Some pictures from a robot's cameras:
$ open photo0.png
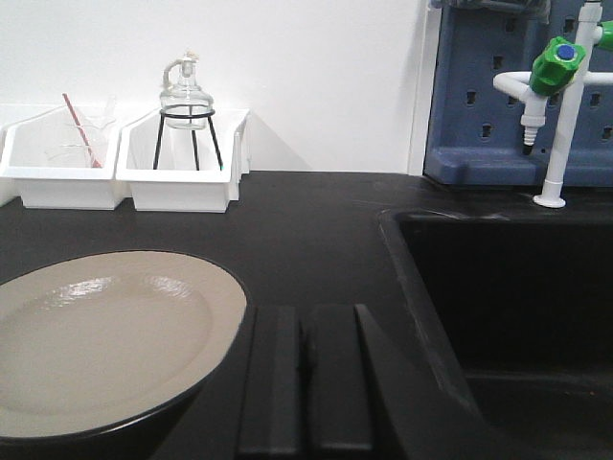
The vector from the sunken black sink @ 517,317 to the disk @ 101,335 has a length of 59.4 cm.
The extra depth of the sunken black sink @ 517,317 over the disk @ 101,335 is 34.4 cm.
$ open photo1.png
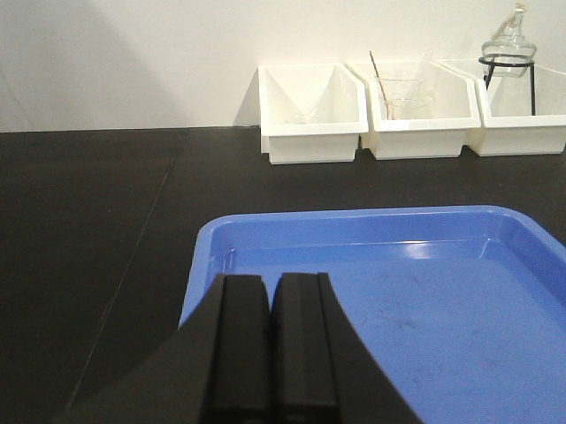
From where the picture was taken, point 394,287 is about 40.3 cm away.
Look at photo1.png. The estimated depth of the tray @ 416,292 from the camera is 39.6 cm.
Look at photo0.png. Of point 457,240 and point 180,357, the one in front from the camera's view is point 180,357.
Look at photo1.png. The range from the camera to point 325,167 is 64.7 cm.
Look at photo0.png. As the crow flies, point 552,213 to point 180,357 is 57.2 cm.
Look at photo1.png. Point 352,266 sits 43.2 cm from the camera.
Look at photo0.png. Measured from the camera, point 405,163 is 86.2 cm away.
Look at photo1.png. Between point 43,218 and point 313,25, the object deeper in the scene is point 313,25.
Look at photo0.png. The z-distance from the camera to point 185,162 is 77.9 cm.
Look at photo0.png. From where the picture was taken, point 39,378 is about 33.3 cm away.
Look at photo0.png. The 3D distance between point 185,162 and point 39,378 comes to 49.0 cm.
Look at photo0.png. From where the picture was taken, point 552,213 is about 69.0 cm away.
